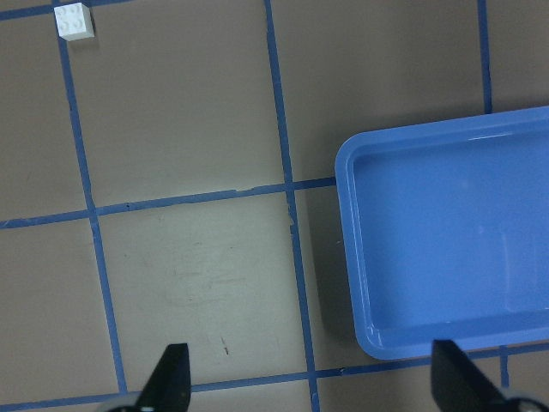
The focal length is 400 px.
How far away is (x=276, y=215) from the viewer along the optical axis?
0.490m

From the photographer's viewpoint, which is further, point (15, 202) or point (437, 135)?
point (15, 202)

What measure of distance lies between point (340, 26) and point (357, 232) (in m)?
0.234

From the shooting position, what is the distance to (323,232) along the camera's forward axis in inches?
19.42

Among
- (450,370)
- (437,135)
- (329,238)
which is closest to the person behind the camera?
(450,370)

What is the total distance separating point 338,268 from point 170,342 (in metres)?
0.238

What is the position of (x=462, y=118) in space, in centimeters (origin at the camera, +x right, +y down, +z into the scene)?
(20.3, -9.6, 44.9)

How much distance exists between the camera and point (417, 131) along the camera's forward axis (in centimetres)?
44.9

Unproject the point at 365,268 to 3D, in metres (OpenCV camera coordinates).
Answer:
(0.105, 0.079, 0.500)

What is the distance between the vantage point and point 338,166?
0.449 meters

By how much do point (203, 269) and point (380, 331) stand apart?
23.5 cm

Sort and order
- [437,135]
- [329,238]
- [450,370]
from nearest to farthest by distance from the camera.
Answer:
1. [450,370]
2. [437,135]
3. [329,238]

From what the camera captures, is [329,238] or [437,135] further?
[329,238]

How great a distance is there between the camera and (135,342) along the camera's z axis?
522 millimetres

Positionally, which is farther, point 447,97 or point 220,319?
point 220,319

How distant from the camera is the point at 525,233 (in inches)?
19.29

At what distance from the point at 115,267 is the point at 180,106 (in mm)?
217

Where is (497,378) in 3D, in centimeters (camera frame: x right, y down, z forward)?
(28.2, 22.6, 52.1)

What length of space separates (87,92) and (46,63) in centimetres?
5.6

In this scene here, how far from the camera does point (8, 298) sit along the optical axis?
20.25 inches

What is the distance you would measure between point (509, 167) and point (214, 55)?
0.371m

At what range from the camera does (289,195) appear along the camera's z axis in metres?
0.486

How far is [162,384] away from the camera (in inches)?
4.47
